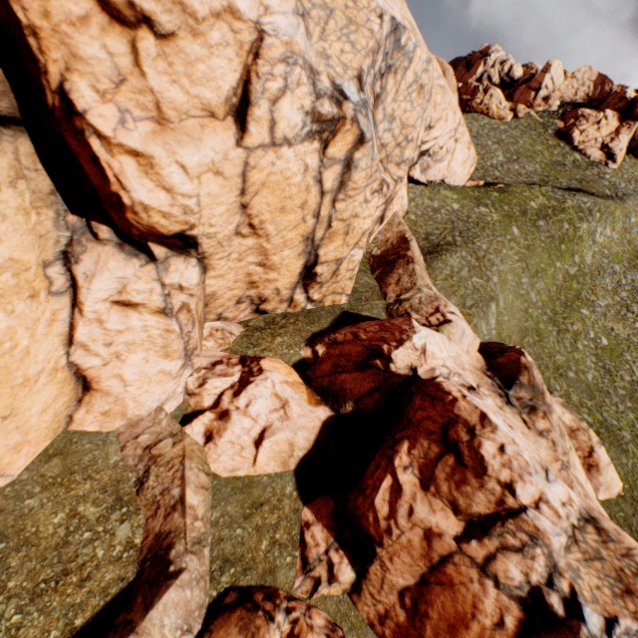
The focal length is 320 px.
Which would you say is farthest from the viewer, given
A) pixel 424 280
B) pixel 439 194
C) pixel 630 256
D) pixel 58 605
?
pixel 630 256

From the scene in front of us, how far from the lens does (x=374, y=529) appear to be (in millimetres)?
11977

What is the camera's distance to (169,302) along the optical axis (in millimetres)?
12750

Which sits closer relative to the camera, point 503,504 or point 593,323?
point 503,504

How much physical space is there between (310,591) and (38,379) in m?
12.2

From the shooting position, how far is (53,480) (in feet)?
35.9

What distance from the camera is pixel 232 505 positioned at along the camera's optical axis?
41.1ft

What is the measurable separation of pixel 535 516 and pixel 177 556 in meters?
12.5

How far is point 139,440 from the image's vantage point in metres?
12.6

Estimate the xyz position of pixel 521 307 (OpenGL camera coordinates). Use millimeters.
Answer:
(18879, 1067, -29688)

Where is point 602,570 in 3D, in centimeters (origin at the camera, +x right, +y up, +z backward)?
(967, -858, -1088)

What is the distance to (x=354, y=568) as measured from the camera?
12109 mm

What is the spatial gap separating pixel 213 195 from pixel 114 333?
6.45 meters

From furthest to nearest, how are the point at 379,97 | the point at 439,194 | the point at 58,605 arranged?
the point at 439,194
the point at 379,97
the point at 58,605

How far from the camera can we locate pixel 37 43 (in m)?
8.17

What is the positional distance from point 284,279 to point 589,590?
1697 centimetres

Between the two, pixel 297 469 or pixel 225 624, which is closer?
pixel 225 624

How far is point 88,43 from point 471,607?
20299 millimetres

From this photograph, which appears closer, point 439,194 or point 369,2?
point 369,2

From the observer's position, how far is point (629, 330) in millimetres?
35375

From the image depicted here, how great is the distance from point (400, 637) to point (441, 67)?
4268 centimetres

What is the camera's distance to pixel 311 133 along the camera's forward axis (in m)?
12.1

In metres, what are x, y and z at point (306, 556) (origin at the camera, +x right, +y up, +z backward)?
(-0.48, -9.12, -12.23)
